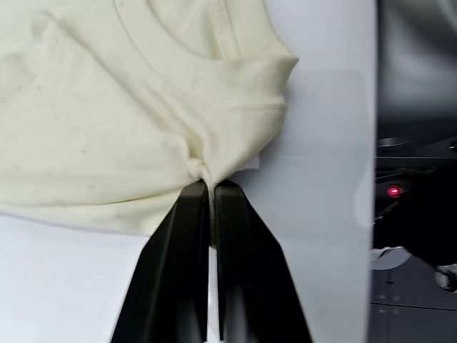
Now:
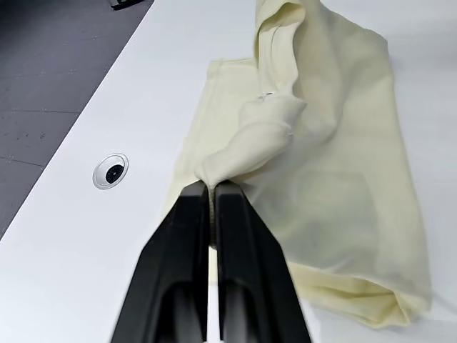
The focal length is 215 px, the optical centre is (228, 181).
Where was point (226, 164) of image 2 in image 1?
moved
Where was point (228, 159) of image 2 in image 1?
moved
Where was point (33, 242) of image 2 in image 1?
out of view
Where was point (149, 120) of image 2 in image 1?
out of view
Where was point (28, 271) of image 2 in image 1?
out of view
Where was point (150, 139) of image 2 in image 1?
out of view
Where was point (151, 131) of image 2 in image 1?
out of view
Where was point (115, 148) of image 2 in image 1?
out of view
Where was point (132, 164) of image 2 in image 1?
out of view
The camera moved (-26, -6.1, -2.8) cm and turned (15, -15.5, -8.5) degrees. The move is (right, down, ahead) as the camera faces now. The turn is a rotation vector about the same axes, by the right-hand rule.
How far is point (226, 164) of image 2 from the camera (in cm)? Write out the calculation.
In image 1: it moved, so can't triangulate
Depth ≈ 8.9 cm
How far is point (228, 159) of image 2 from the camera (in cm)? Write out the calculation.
In image 1: it moved, so can't triangulate
Depth ≈ 9.0 cm
